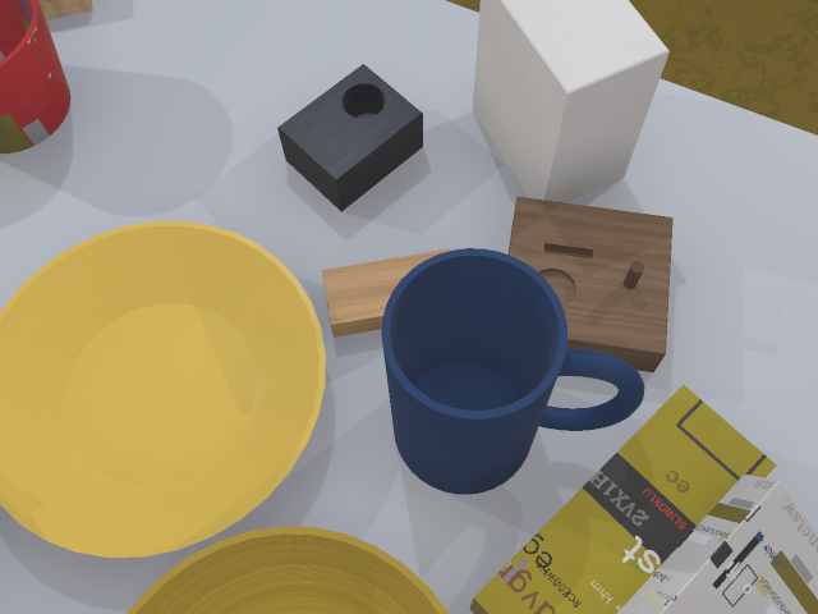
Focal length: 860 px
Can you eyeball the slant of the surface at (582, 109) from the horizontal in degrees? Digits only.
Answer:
90
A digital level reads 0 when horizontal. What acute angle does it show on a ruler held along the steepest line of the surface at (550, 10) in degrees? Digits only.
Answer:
0
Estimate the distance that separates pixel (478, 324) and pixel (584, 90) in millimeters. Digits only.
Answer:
110
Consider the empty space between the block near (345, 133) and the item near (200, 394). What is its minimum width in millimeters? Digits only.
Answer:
49
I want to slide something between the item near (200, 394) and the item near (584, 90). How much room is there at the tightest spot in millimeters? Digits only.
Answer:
130
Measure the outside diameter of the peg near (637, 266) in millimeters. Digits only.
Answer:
6
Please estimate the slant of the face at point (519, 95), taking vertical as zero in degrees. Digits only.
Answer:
0
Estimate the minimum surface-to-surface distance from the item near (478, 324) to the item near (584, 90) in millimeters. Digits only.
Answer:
89
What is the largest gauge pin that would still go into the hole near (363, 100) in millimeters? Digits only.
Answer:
23
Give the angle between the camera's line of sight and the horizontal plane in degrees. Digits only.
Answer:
65
